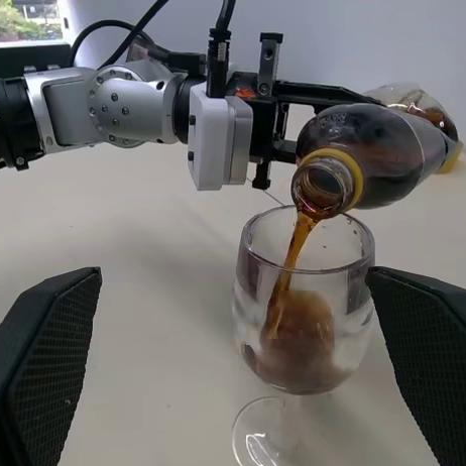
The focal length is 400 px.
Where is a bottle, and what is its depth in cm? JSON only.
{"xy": [340, 165], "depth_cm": 16.7}
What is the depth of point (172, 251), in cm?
44.1
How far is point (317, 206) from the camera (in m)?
0.175
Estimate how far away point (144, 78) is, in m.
0.264
